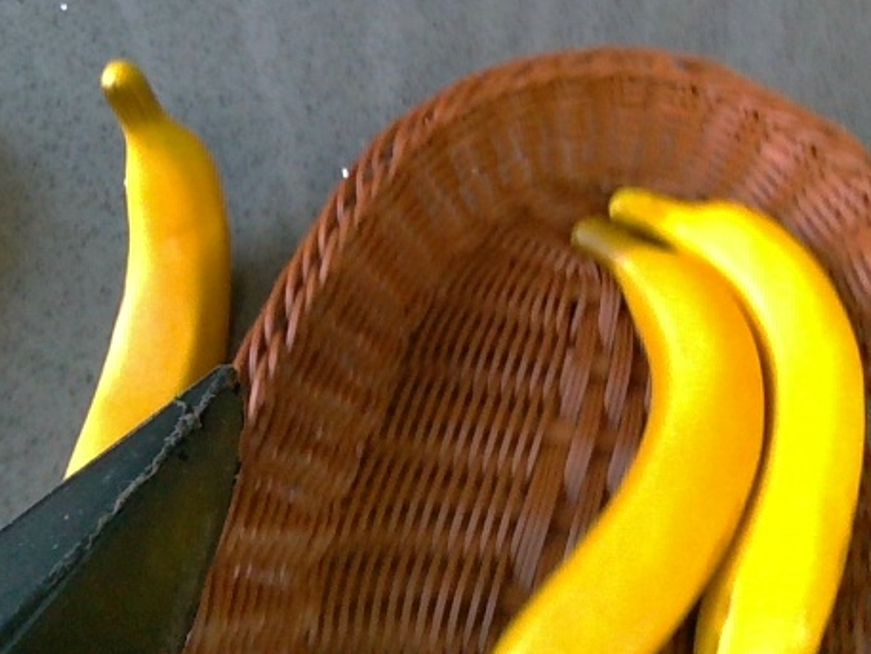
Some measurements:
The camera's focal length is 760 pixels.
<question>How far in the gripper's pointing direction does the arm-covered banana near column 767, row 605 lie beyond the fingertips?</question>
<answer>Estimated 2.4 inches.</answer>
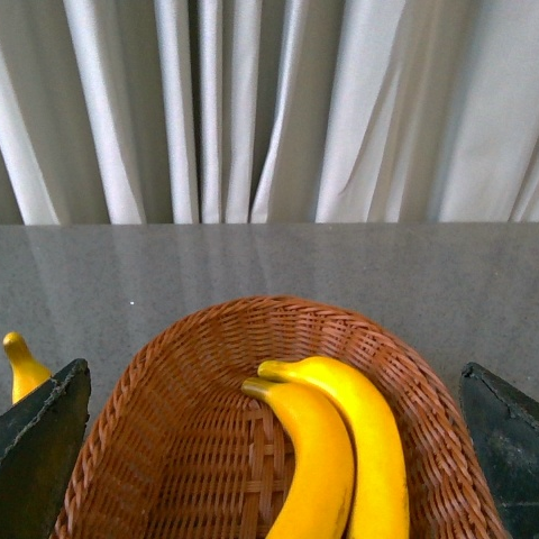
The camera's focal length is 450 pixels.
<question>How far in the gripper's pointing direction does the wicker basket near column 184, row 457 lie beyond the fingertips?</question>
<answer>Estimated 5.7 inches.</answer>
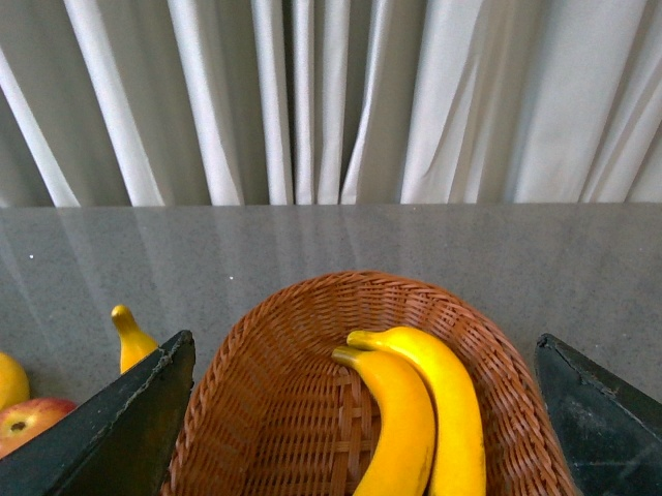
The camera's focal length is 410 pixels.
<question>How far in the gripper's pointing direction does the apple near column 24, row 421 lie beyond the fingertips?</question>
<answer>Estimated 4.2 inches.</answer>
